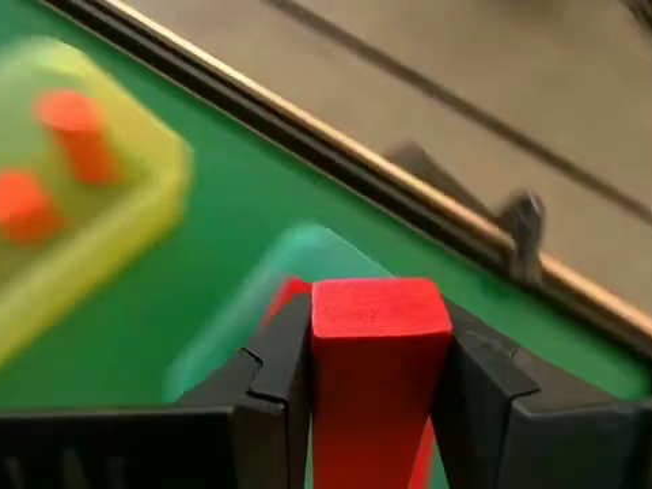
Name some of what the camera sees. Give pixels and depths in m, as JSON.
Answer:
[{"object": "red block", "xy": [379, 315], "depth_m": 0.083}]

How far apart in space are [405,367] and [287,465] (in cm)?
2.8

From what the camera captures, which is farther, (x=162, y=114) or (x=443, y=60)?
(x=443, y=60)

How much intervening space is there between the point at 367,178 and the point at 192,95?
171mm

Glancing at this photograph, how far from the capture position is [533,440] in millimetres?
59

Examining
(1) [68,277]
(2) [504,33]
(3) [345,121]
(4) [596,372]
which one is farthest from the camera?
(2) [504,33]

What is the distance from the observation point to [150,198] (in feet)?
0.882

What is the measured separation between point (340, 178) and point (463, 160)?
133.3 centimetres

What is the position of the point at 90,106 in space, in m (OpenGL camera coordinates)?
(-0.154, 0.091, -0.287)

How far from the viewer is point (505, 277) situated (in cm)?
36.5

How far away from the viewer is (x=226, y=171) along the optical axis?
0.362 metres

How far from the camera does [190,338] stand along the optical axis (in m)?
0.301

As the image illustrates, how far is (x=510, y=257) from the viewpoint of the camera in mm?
361

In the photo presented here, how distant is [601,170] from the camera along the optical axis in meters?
1.706

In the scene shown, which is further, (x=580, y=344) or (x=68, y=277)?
(x=580, y=344)

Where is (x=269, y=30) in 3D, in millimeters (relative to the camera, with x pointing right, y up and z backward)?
(-217, 827, -1681)

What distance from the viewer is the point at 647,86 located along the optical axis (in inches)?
79.09

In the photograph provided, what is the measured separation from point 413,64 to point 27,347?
5.825 ft
